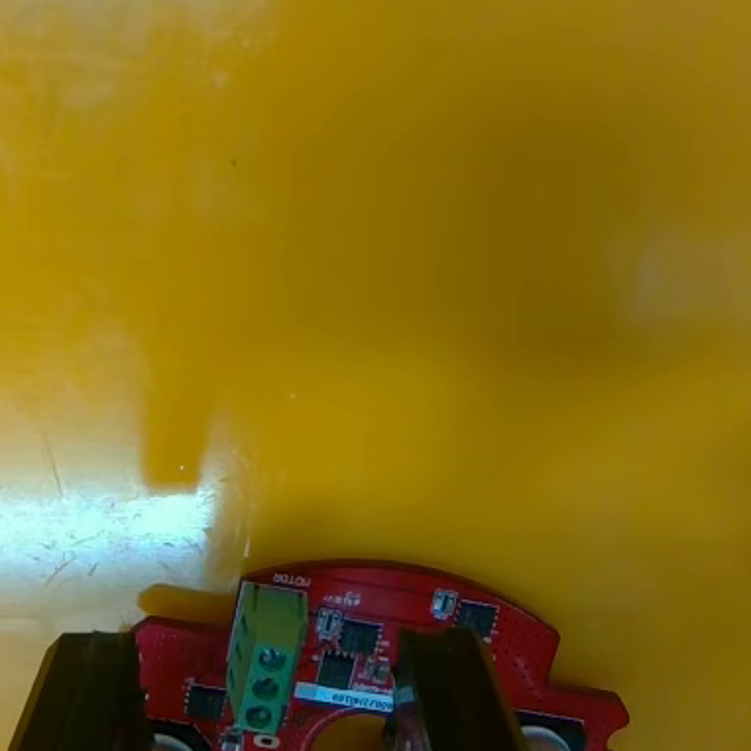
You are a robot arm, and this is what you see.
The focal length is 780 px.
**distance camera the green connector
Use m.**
0.118 metres

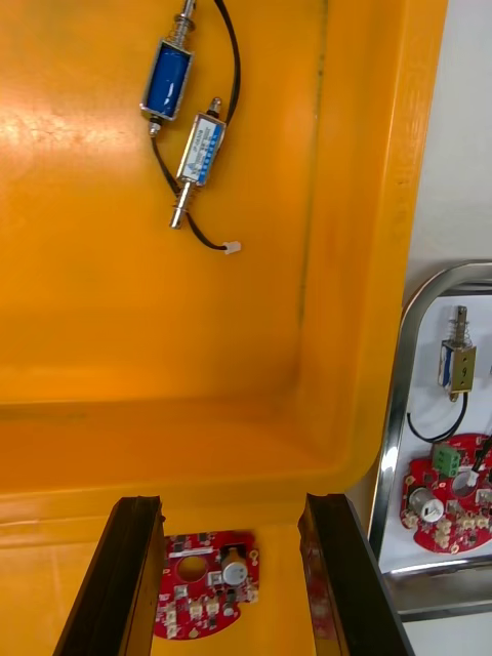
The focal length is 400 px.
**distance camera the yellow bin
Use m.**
0.220 metres

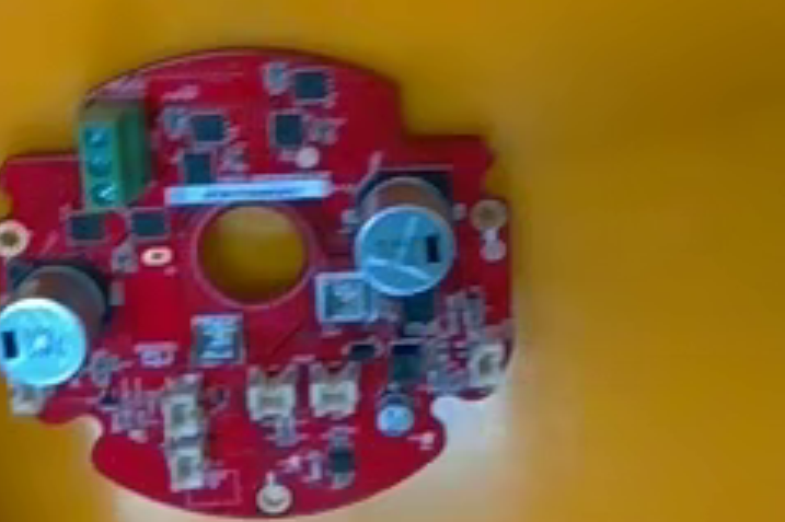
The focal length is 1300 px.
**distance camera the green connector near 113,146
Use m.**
0.210 metres

